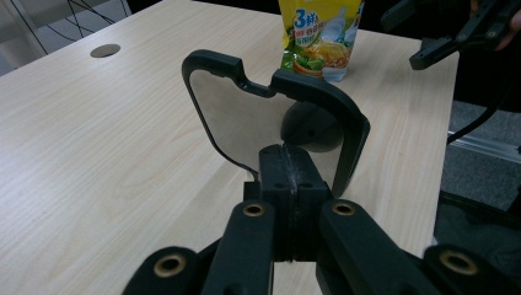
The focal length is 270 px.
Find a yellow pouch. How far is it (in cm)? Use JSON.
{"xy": [321, 21], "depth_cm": 30.1}
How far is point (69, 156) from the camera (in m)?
0.282
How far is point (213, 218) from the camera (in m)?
0.227
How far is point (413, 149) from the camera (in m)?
0.271
